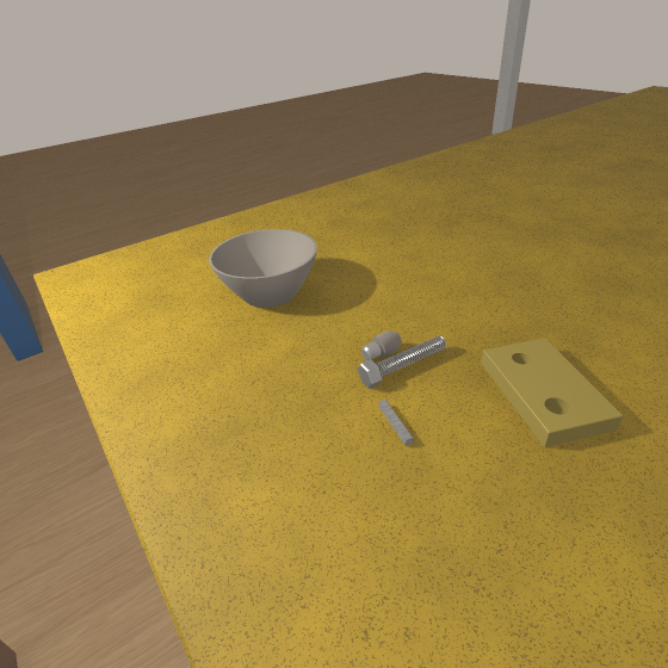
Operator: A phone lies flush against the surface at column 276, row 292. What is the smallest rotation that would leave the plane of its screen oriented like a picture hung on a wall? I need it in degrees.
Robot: 29
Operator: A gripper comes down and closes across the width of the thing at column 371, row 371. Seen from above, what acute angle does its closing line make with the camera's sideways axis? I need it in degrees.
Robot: 63
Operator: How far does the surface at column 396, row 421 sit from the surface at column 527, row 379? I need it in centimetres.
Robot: 10.2
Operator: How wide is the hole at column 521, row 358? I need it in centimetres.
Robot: 1.4
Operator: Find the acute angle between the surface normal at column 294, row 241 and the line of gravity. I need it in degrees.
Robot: 69
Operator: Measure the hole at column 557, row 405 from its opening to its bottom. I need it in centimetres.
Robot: 0.8
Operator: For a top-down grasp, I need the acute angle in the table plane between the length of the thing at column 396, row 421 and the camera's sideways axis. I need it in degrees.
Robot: 68
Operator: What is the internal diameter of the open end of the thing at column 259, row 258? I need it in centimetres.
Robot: 10.1
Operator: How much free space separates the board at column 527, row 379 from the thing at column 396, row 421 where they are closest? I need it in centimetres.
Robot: 8.0
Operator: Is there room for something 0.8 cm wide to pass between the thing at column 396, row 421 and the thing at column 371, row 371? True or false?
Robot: true
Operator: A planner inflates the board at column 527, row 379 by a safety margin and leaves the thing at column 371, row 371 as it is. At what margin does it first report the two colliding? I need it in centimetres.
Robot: 2.9
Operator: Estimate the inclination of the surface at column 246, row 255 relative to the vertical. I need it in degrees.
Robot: 28
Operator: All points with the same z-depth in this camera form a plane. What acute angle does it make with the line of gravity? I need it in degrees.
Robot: 36
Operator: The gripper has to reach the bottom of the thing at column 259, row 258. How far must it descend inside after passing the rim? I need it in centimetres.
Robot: 4.5
